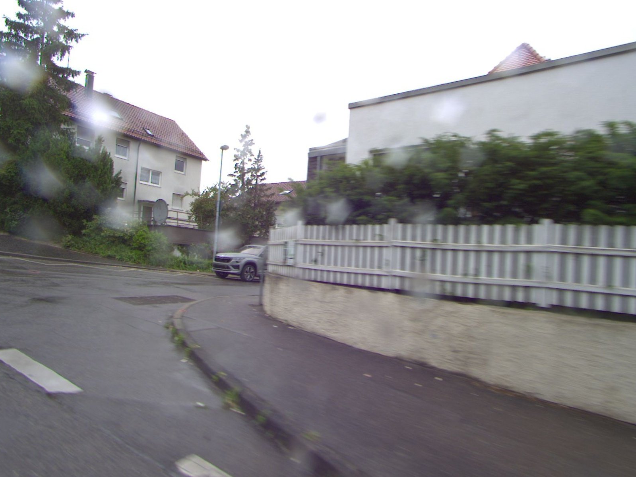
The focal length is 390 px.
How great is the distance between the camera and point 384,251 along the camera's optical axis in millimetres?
5446

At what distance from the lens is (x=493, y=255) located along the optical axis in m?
5.04

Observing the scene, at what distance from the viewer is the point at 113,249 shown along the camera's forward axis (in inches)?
655

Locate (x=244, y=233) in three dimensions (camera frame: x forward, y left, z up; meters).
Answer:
(21.74, 4.08, 0.28)

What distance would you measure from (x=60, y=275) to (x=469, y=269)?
10275mm

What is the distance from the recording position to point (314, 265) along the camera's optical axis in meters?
6.29

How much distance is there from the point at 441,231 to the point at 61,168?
17.5 m

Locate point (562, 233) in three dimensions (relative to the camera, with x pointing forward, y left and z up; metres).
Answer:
(4.29, -2.66, 0.05)

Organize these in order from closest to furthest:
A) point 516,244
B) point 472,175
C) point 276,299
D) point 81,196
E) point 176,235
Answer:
point 516,244, point 472,175, point 276,299, point 81,196, point 176,235

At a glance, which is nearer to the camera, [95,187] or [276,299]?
[276,299]

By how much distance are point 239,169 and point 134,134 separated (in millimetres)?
12890

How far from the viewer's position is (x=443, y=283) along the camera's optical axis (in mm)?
4967

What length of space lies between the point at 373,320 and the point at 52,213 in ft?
55.8

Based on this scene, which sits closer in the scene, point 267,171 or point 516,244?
point 516,244

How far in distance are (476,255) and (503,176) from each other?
1143mm

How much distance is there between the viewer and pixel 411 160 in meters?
5.45

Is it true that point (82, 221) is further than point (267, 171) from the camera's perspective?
No

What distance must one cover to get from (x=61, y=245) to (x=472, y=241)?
1769 centimetres

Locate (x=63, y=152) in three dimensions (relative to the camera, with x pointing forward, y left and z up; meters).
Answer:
(17.13, 11.14, 3.61)

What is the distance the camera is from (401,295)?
518 centimetres

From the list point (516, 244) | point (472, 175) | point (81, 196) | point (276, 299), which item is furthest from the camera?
point (81, 196)

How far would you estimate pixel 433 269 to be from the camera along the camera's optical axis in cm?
499

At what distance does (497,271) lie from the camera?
182 inches
